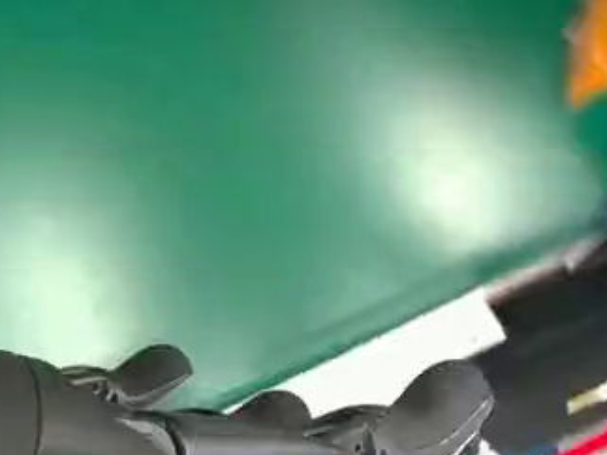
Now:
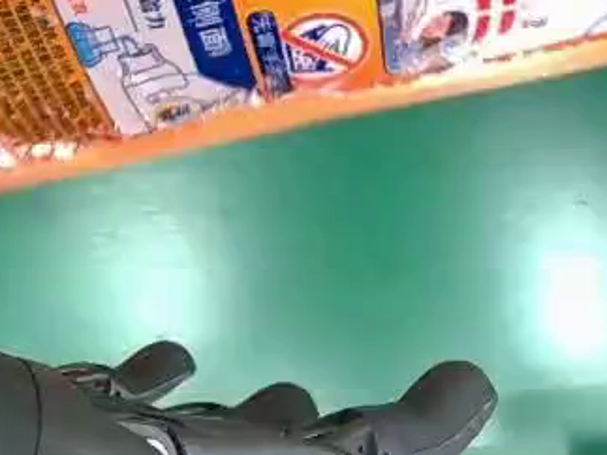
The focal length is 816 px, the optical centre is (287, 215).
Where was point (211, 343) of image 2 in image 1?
[114, 245]
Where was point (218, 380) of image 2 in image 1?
[135, 292]
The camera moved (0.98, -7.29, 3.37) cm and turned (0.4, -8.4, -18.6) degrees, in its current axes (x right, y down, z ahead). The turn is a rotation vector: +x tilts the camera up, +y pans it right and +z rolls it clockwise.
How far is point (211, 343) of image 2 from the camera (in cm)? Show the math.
In image 1: (114, 245)
Lens distortion: small
With the camera's turn undone = (114, 245) rotated by (-0.4, 8.4, 18.6) degrees = (233, 213)
Shift in y = 213 − 343 = -130 px
Pixels from centre = 213 − 215 = -2 px
Depth = (focal length × move down − pixels from centre × move ahead) ÷ shift = (816 × (-7.29) − (-2) × 3.37) ÷ (-130) = (-5948.64 − (-6.74)) ÷ (-130) = -5941.9 ÷ (-130) = 45.7 cm
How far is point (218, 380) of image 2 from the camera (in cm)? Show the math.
In image 1: (135, 292)
Lens distortion: small
With the camera's turn undone = (135, 292) rotated by (-0.4, 8.4, 18.6) degrees = (237, 264)
Shift in y = 264 − 380 = -116 px
Pixels from centre = 264 − 215 = 49 px
Depth = (focal length × move down − pixels from centre × move ahead) ÷ shift = (816 × (-7.29) − 49 × 3.37) ÷ (-116) = (-5948.64 − 165.13) ÷ (-116) = -6113.77 ÷ (-116) = 52.7 cm
